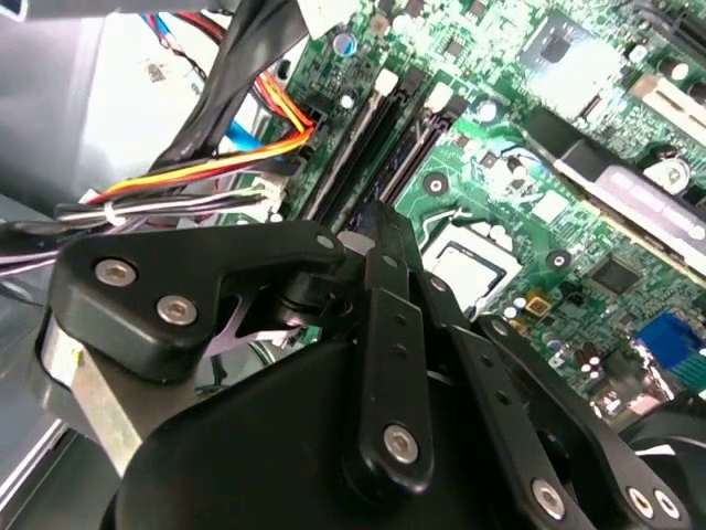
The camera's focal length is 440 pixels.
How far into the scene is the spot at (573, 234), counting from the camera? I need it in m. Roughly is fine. 0.21 meters.
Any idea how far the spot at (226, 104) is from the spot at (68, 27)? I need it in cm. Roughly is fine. 12 centimeters.
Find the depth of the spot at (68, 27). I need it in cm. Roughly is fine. 20 centimeters.
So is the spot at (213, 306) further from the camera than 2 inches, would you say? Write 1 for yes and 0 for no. 1
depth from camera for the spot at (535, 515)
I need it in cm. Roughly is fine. 6 centimeters.
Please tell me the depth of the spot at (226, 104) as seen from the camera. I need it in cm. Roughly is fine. 15 centimeters.
